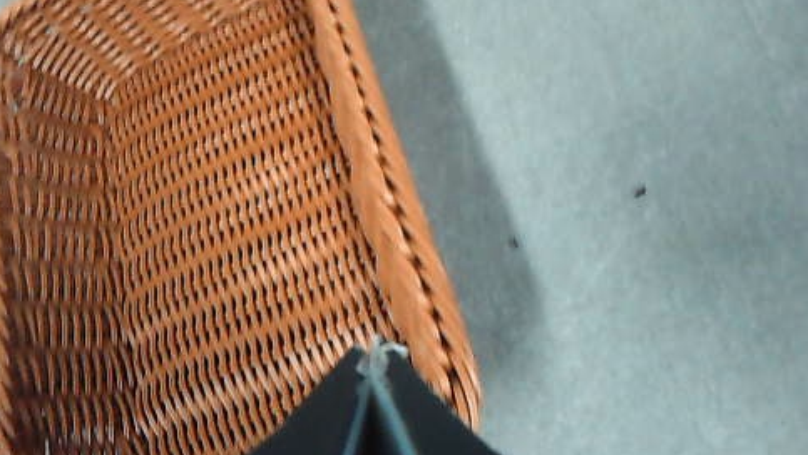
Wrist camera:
The remaining forward travel before the fingers are even with the brown wicker basket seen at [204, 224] is 8.4 inches.
The lateral correction needed for the brown wicker basket is to the left.
